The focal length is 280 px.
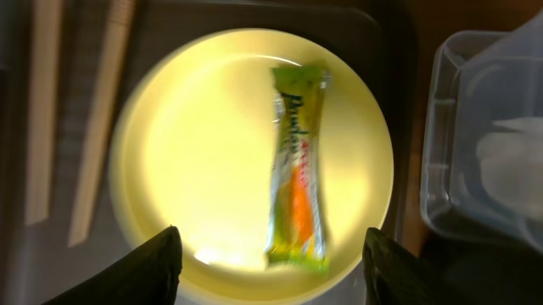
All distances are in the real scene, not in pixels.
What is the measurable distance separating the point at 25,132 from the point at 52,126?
0.023 m

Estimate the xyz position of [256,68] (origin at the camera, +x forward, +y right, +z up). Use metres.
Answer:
(0.197, -0.009, 0.059)

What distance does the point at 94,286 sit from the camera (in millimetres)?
63

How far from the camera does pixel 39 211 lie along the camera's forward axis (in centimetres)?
21.4

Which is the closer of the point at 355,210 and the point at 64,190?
the point at 355,210

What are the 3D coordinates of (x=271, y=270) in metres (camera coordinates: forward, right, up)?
(0.197, 0.002, -0.086)

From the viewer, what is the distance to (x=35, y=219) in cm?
21.4

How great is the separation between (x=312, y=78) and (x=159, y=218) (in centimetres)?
15.0

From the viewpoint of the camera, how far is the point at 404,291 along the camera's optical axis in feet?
0.221

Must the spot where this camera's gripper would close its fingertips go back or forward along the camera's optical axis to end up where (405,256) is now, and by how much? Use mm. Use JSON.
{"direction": "back", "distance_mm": 22}

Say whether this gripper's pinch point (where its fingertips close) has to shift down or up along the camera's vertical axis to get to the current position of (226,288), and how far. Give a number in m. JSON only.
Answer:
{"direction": "down", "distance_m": 0.062}

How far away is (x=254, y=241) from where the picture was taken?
0.655 ft

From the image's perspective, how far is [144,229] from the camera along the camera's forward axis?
19.5 cm

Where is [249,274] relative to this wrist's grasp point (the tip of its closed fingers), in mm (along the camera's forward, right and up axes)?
(103, -14, -55)

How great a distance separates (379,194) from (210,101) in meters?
0.134

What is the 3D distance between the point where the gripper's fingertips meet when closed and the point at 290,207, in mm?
93

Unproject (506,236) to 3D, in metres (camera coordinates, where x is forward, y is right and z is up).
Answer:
(0.180, 0.157, -0.057)

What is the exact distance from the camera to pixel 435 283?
0.061 m

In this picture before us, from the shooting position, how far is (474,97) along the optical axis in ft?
0.621

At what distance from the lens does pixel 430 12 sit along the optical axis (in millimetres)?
194

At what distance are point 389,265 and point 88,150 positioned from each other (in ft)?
0.728

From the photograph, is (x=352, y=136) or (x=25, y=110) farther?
(x=25, y=110)

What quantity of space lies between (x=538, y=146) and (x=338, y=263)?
15.8 centimetres

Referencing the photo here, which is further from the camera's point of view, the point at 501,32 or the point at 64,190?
the point at 64,190

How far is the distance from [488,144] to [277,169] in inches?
5.74
